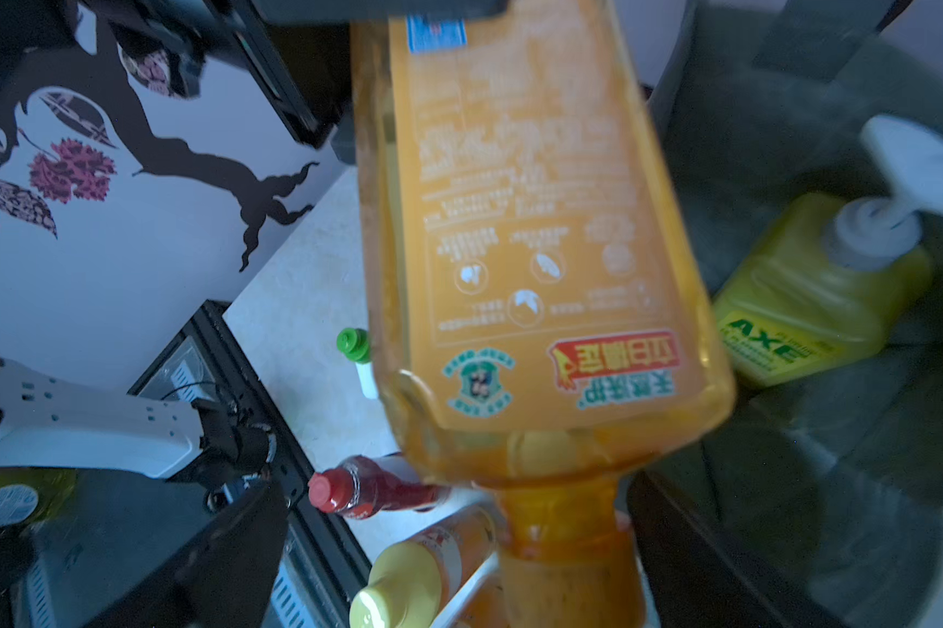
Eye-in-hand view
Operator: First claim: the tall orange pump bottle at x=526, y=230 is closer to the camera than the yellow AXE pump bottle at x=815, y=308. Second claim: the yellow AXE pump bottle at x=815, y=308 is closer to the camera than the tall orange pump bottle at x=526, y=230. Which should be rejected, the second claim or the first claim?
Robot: the second claim
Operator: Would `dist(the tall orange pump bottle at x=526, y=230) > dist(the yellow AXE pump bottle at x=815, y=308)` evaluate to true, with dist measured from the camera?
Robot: no
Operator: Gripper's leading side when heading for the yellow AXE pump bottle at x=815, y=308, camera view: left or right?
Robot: right
